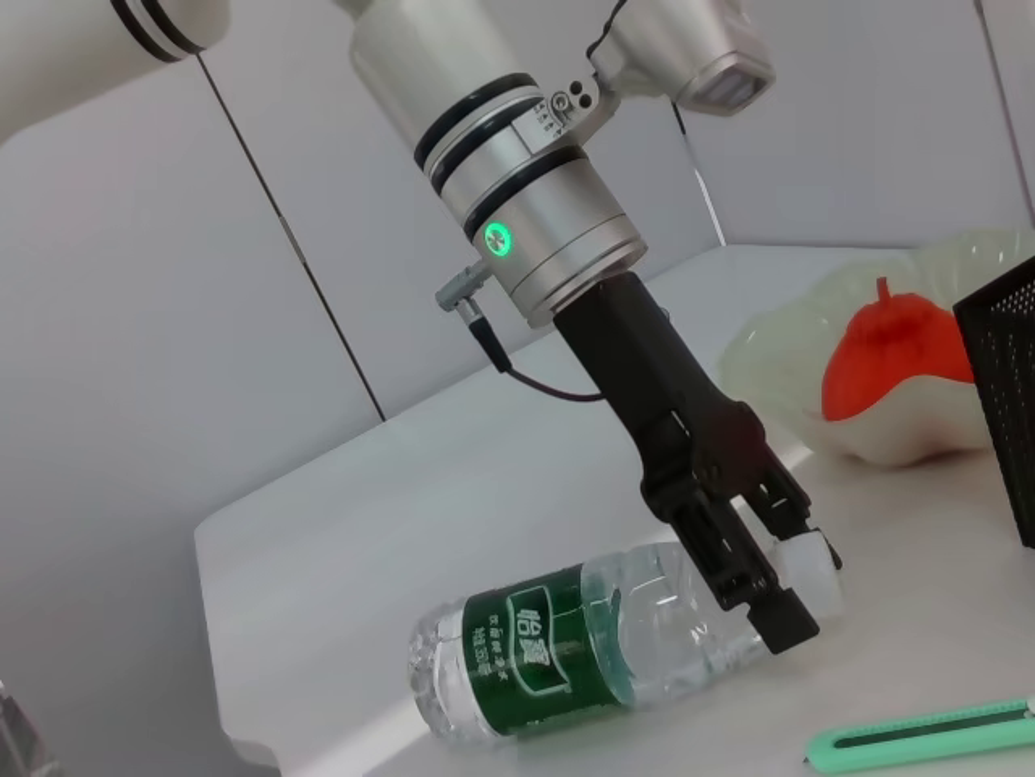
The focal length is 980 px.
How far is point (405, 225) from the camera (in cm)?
93.7
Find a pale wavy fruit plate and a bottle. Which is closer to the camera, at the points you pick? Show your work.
Pale wavy fruit plate: at (773, 363), depth ~ 58.5 cm
Bottle: at (623, 630), depth ~ 38.2 cm
Compare the depths: 38.2 < 58.5
Answer: bottle
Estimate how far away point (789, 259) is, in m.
0.890
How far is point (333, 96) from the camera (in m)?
0.889
